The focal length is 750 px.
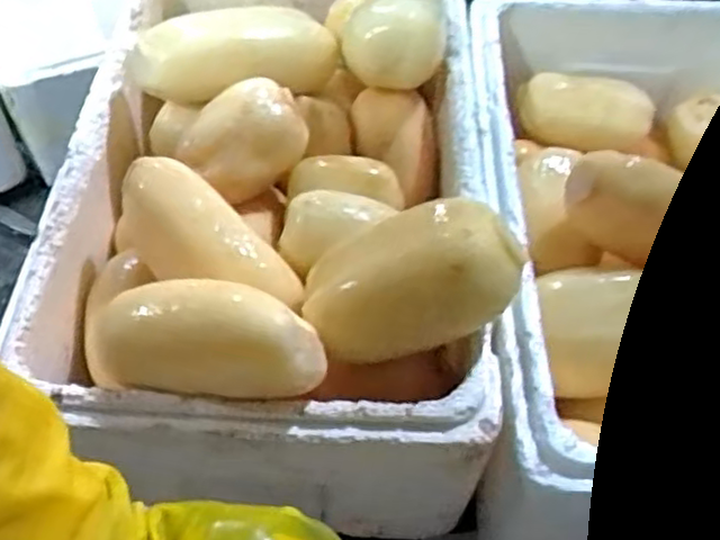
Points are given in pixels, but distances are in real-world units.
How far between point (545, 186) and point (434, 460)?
0.246 metres

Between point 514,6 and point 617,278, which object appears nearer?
point 617,278

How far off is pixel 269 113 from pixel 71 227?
0.514 feet

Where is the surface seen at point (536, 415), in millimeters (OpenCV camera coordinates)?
(98, 81, 419)

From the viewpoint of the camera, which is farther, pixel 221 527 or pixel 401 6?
pixel 401 6

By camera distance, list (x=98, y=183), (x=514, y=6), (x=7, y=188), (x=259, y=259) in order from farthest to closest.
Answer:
(x=7, y=188) > (x=514, y=6) > (x=98, y=183) > (x=259, y=259)

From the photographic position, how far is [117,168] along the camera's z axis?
61.1cm

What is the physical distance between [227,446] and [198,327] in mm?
76

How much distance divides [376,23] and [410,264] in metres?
0.242

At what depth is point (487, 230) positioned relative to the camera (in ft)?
1.331

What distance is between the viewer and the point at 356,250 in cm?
43.0

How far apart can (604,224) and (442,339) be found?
18.3cm

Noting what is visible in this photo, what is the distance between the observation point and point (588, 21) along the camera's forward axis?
657mm

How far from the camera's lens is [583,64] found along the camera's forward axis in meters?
0.685

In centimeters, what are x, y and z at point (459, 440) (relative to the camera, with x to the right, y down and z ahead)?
(5.5, 9.4, 41.4)

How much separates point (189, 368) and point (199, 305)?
34 millimetres

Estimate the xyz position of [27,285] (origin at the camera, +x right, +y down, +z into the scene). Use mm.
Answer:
(-202, 9, 455)

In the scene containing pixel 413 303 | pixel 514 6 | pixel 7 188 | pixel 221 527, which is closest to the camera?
pixel 221 527

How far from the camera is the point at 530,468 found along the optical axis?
0.405 meters

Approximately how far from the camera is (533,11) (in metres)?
0.654

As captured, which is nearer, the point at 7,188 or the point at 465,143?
the point at 465,143

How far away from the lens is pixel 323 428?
413 mm

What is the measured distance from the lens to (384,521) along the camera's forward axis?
50.0cm
